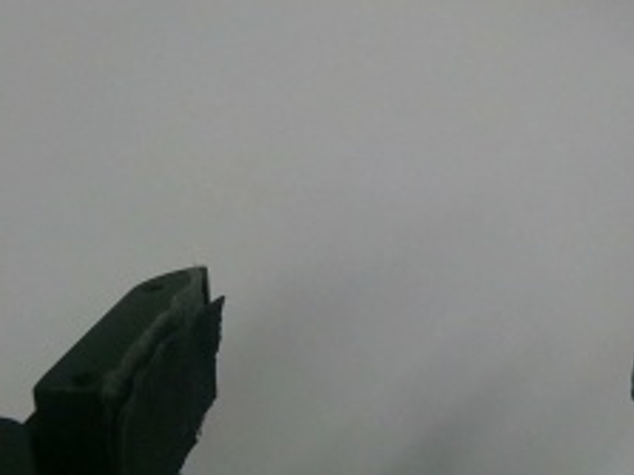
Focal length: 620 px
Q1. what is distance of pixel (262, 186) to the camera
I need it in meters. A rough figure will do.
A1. 0.22 m

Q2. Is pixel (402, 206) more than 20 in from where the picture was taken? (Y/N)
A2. N

